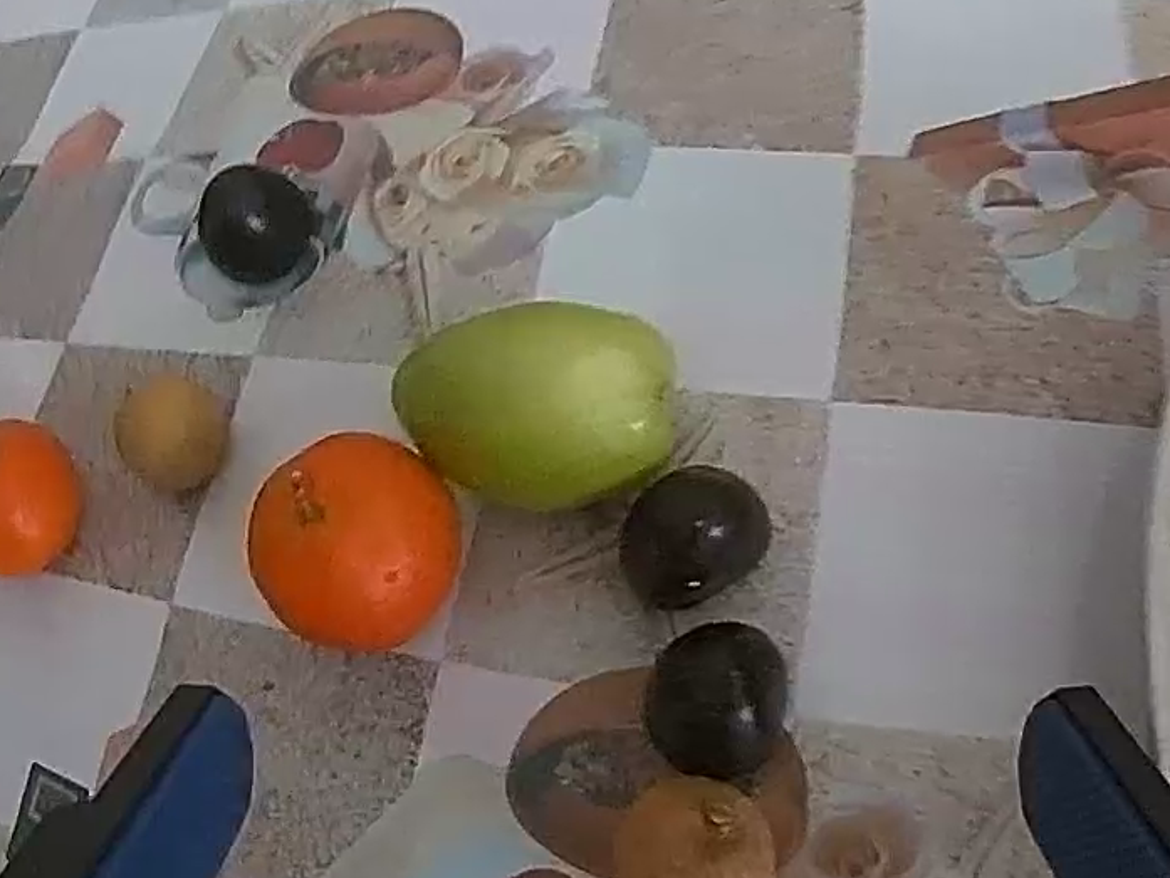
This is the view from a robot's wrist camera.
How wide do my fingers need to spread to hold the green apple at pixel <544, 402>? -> Approximately 0.036m.
